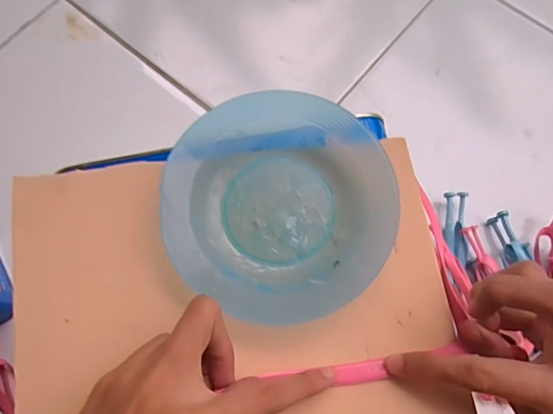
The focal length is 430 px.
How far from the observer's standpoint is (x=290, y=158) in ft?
0.870

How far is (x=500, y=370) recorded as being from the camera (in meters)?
0.198

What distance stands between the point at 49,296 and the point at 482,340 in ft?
0.771

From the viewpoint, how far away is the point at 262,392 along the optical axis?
0.199 meters

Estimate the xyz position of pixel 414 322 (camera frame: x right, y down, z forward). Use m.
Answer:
(0.077, 0.065, 0.241)

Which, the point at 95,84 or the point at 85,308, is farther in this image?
the point at 95,84

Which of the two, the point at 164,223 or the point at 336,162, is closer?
the point at 164,223

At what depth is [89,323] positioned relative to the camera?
0.239m

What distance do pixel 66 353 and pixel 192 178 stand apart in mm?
117

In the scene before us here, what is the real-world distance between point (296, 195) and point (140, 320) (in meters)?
0.115

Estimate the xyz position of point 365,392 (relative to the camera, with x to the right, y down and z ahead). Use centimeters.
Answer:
(4.7, 9.9, 23.0)

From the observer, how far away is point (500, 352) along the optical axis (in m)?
0.221

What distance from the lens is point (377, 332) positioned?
0.240 metres

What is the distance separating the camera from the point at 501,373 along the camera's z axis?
197 mm

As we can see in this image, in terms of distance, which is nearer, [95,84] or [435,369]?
[435,369]

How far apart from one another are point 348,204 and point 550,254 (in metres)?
0.338

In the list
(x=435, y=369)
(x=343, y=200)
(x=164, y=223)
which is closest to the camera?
(x=435, y=369)

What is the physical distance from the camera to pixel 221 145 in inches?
10.08

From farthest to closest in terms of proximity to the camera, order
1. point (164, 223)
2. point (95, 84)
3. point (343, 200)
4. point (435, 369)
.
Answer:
1. point (95, 84)
2. point (343, 200)
3. point (164, 223)
4. point (435, 369)

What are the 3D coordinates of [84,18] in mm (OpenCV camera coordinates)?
(-260, -256, 583)

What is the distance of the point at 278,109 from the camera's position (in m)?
0.256

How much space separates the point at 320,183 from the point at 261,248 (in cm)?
5.3

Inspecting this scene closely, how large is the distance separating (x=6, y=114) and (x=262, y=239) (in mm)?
500
